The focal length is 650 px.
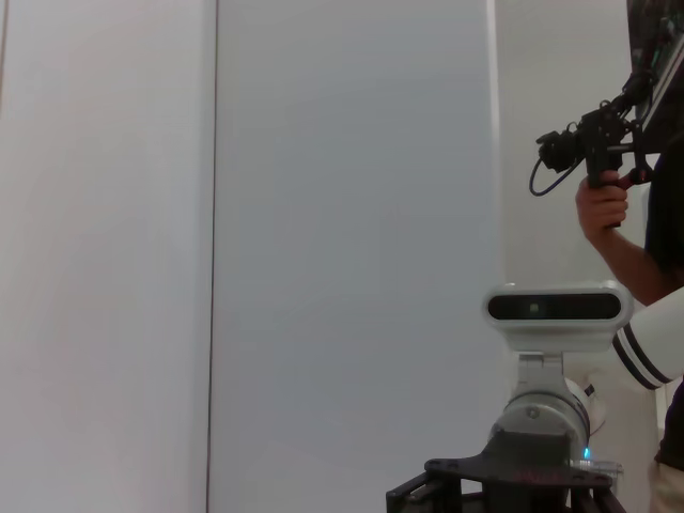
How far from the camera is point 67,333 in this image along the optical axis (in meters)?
0.610

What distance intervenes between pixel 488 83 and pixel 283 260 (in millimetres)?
310

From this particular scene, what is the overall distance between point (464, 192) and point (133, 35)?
397 mm

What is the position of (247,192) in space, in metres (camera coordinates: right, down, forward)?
(-0.107, -0.081, 0.792)

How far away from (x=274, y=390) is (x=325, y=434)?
0.078 meters

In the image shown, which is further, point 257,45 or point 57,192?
point 257,45

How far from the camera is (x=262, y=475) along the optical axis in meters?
0.751

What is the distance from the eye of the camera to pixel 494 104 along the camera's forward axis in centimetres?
74.0

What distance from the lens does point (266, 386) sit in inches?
29.89

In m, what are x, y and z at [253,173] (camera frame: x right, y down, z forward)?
(-0.099, -0.105, 0.793)

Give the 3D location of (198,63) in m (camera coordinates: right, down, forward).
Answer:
(-0.166, -0.238, 0.796)

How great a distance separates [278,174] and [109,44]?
230 mm

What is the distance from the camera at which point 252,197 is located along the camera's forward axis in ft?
2.591

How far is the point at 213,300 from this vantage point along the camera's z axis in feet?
2.585

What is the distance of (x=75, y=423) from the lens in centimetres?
61.4

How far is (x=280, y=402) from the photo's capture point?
0.754 metres

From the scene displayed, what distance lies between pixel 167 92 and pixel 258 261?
0.718 feet

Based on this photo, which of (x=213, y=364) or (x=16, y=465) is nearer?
(x=16, y=465)

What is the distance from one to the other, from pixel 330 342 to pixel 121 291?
0.774ft

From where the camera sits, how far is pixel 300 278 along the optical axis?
2.507ft

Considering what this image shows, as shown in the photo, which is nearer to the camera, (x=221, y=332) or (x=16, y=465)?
(x=16, y=465)
